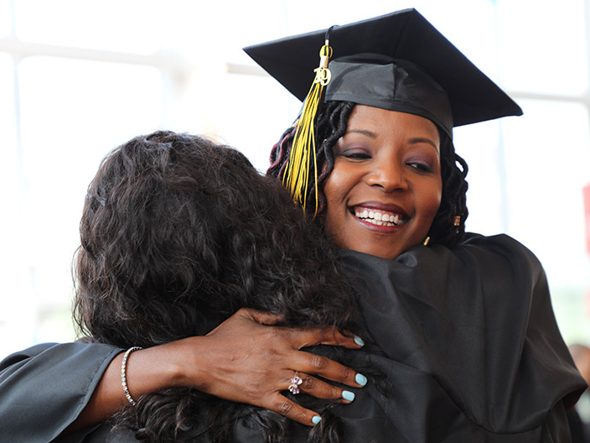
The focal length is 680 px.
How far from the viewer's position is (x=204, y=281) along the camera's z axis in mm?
1225

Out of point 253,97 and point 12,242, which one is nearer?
point 12,242

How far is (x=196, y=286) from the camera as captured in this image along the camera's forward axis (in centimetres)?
122

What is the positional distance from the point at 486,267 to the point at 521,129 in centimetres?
512

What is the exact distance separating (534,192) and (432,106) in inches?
199

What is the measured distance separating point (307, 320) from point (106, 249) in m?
0.38

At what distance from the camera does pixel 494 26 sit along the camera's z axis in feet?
20.1

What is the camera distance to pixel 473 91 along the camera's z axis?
1707mm

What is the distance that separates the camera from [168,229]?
3.92ft

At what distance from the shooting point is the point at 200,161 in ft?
4.16

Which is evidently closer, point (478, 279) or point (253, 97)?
point (478, 279)

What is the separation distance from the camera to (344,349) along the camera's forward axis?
1.28 m

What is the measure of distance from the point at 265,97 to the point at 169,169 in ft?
12.7

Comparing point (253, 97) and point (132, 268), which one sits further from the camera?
point (253, 97)

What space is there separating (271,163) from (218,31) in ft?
10.1

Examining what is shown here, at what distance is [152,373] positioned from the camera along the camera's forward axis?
1198 mm

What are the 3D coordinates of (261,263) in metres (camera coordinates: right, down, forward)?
(-0.06, 0.08, 1.24)

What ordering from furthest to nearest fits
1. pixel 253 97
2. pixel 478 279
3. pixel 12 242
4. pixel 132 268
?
1. pixel 253 97
2. pixel 12 242
3. pixel 478 279
4. pixel 132 268

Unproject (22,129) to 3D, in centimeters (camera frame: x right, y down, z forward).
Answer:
(-163, -55, 408)

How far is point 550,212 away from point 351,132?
5.29 m

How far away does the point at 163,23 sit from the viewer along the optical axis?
178 inches

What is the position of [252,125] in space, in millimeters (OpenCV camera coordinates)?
(-303, -687, 4877)

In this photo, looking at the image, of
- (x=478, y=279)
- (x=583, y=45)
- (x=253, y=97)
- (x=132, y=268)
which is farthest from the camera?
(x=583, y=45)
